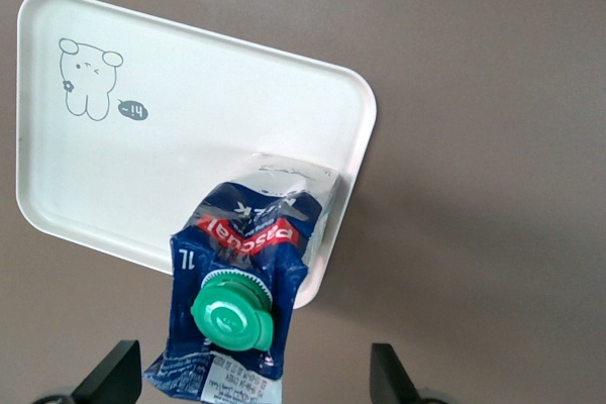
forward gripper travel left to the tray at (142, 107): 19.5 cm
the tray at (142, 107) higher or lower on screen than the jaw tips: Higher
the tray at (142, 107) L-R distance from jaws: 11.2 cm left
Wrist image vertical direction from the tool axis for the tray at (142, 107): Up
